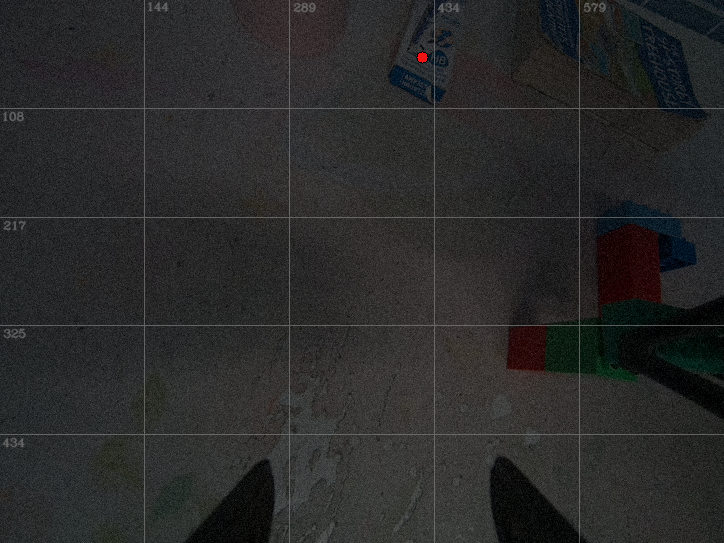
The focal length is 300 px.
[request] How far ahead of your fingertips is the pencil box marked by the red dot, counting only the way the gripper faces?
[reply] 25.6 centimeters ahead.
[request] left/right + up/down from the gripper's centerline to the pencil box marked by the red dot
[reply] It needs 3.5 centimeters to the right and 13.7 centimeters up.
